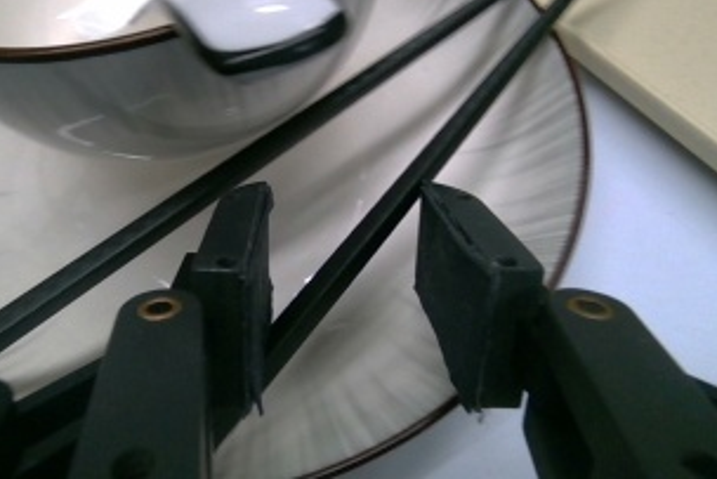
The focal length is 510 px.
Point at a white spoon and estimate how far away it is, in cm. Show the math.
Position in the image: (253, 12)
Endpoints: (180, 32), (333, 0)
Size in pixels = √((333 - 180)² + (32 - 0)²) = 156 px
Physical size ≈ 1.8 cm
Distance = focal length × physical size / size in pixels = 510 × 1.8 / 156 = 5.9 cm
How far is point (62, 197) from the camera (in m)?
0.151
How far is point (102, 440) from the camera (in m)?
0.049
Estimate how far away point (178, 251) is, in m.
0.132
